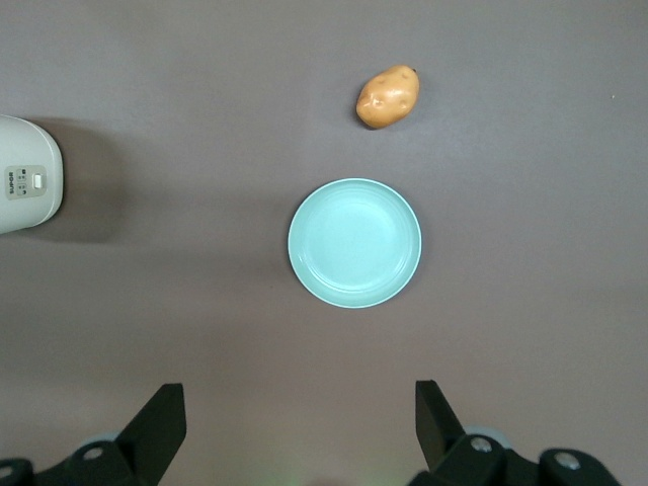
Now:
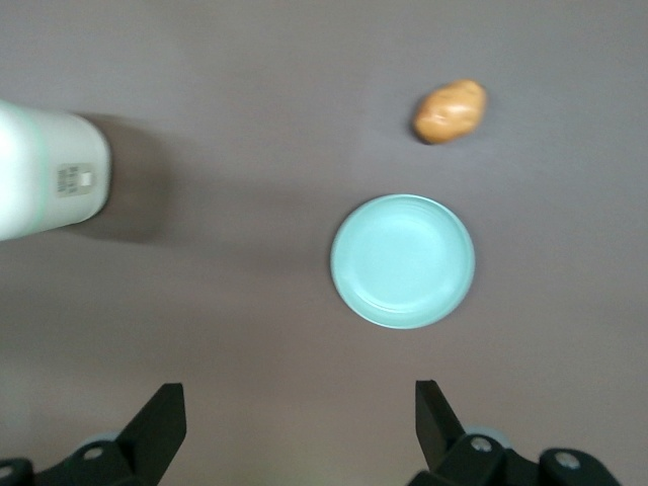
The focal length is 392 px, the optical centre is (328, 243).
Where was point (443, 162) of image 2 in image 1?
[387, 146]
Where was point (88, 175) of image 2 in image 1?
[40, 177]
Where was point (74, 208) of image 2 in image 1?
[26, 210]
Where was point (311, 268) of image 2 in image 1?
[269, 256]
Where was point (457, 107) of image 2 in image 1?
[394, 92]
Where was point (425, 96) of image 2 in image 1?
[365, 83]
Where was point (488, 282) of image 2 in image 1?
[438, 258]
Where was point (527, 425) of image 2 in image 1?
[485, 392]
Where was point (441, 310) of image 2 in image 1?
[396, 287]
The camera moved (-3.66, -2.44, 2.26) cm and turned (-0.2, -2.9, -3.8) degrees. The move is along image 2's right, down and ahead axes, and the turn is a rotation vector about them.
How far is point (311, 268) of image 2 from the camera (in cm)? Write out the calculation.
In image 1: (269, 256)
Lens distortion: small
Without the rotation = (269, 256) rotated by (0.2, 2.9, 3.8) degrees = (288, 251)
Parallax in x = 288 - 311 = -23 px
Pixels from centre = 288 - 328 = -40 px
Depth = (focal length * move right - pixels from centre * move ahead) / parallax = (392 * (-3.66) - (-40) * 2.26) / (-23) = (-1434.72 - (-90.4)) / (-23) = -1344.32 / (-23) = 58.4 cm
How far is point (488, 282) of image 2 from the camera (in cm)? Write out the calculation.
In image 1: (438, 258)
Lens distortion: small
Without the rotation = (438, 258) rotated by (0.2, 2.9, 3.8) degrees = (458, 265)
Parallax in x = 458 - 488 = -30 px
Pixels from centre = 458 - 328 = 130 px
Depth = (focal length * move right - pixels from centre * move ahead) / parallax = (392 * (-3.66) - 130 * 2.26) / (-30) = (-1434.72 - 293.8) / (-30) = -1728.52 / (-30) = 57.6 cm
